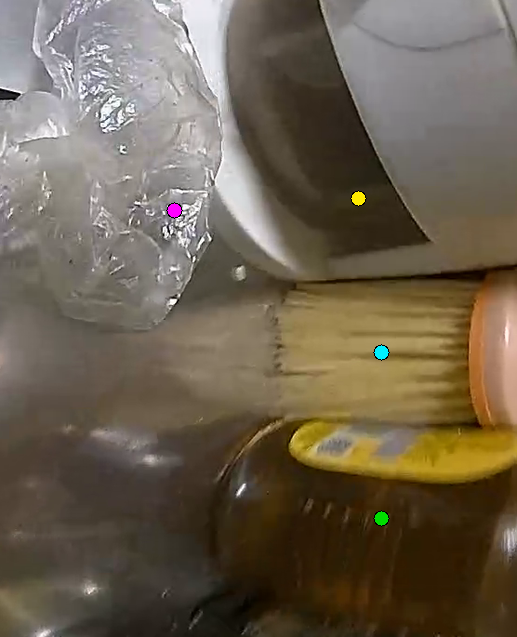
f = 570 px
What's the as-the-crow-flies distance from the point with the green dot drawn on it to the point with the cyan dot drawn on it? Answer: approximately 5.6 cm
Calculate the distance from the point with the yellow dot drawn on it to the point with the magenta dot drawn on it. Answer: approximately 7.5 cm
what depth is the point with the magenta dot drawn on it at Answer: approximately 11.1 cm
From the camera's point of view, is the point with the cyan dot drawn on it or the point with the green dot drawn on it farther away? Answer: the point with the cyan dot drawn on it
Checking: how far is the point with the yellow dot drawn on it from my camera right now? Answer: approximately 16.8 cm
